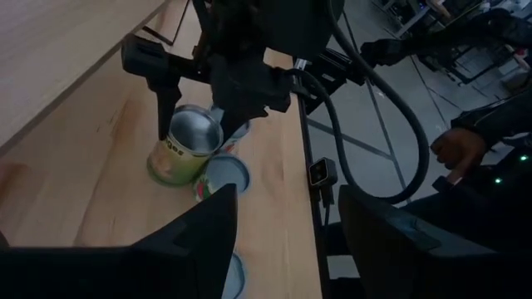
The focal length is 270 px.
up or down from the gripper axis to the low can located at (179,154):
down
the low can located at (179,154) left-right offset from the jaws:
0.11 m to the left
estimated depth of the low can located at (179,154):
0.31 m
